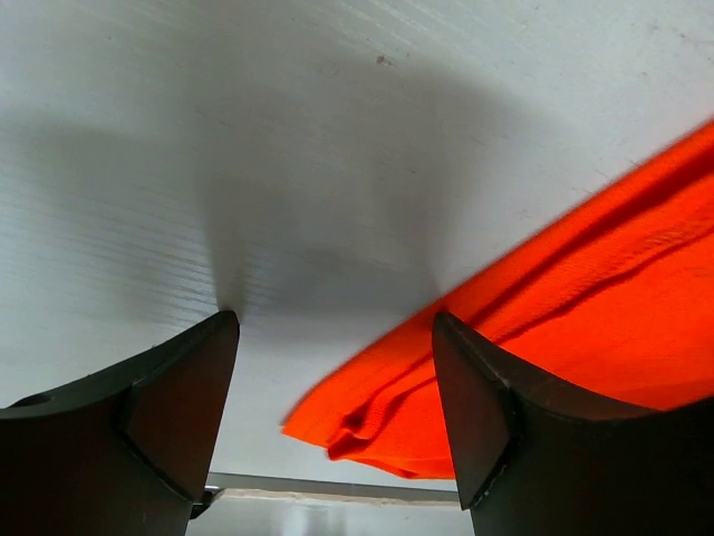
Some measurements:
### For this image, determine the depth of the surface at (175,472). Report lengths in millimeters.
In this image, the depth of the surface at (175,472) is roughly 99 millimeters.

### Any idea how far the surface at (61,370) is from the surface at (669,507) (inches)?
The Euclidean distance from the surface at (61,370) to the surface at (669,507) measures 7.7 inches.

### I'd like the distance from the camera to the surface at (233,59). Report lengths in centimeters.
The camera is separated from the surface at (233,59) by 8.0 centimeters.

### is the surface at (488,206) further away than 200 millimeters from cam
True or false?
false

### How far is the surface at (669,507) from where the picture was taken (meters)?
The depth of the surface at (669,507) is 0.043 meters.

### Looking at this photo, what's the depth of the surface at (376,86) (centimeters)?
In this image, the depth of the surface at (376,86) is roughly 8.5 centimeters.

